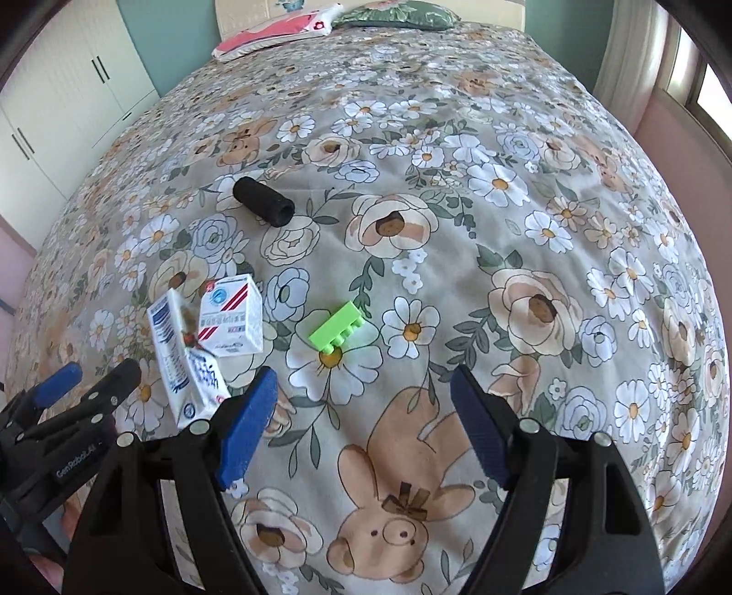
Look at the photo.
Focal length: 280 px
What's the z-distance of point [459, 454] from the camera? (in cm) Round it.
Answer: 17
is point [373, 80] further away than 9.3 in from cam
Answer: yes
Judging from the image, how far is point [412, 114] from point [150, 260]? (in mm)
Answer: 442
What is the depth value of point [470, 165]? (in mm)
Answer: 301
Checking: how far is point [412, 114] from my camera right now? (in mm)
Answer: 373
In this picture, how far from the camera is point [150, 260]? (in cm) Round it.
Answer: 29
